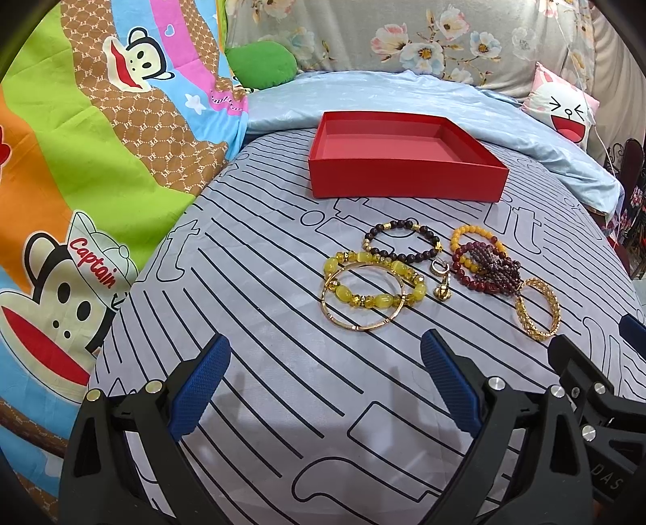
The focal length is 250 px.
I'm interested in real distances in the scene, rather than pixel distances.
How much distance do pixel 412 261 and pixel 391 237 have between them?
3.7 cm

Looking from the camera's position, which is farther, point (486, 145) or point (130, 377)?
point (486, 145)

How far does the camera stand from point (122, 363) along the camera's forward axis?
14.9cm

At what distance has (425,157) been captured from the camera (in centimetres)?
34.9

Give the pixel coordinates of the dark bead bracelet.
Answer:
(404, 240)

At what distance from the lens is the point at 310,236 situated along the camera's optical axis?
0.24 metres

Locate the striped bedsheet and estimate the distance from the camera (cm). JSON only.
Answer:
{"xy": [250, 355], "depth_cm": 16.1}

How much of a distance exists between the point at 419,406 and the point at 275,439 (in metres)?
0.09

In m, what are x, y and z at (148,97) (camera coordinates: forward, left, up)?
(0.284, 0.311, 0.293)

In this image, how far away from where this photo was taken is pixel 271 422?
128 millimetres

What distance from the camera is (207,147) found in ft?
1.31

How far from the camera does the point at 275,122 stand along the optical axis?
0.46m

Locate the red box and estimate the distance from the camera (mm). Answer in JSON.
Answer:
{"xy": [408, 170], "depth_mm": 245}

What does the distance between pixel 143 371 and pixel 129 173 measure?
0.28 meters

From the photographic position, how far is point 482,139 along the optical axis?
410 mm

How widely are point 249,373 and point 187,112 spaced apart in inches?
18.91

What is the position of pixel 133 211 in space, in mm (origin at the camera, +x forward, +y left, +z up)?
(265, 263, 70)

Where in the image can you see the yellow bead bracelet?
(374, 283)

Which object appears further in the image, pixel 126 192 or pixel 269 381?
pixel 126 192

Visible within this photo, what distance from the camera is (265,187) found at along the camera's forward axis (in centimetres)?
31.0

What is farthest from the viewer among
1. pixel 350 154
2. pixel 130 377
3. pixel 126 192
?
pixel 350 154
